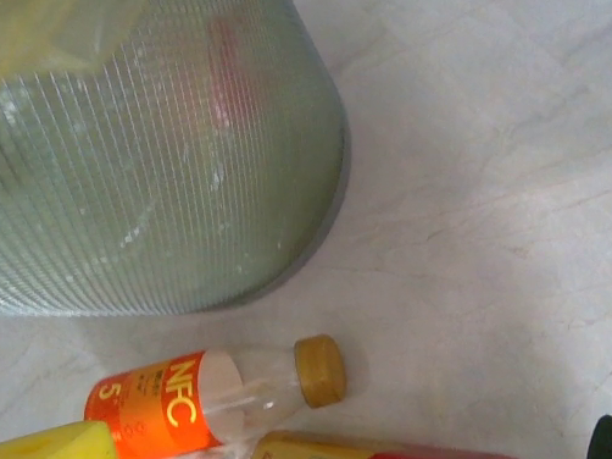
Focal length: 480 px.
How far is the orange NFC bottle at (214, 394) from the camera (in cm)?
27.4
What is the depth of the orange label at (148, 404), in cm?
27.7
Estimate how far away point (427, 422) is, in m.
0.279
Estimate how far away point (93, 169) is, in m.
0.139
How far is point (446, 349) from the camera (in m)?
0.282
